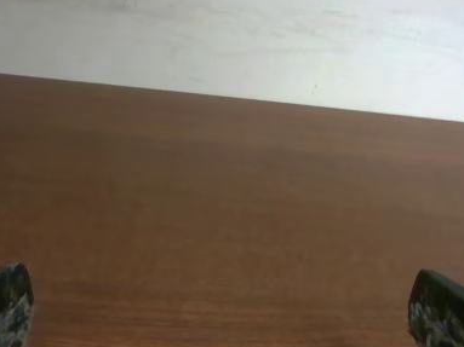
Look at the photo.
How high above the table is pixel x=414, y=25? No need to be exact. 143 millimetres
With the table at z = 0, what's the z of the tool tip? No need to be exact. 171 millimetres
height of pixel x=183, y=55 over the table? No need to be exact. 61 millimetres
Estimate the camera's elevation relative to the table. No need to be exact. 248 millimetres
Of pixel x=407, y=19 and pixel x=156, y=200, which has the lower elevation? pixel x=156, y=200
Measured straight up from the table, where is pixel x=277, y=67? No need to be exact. 57 millimetres
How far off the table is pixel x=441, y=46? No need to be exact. 118 millimetres
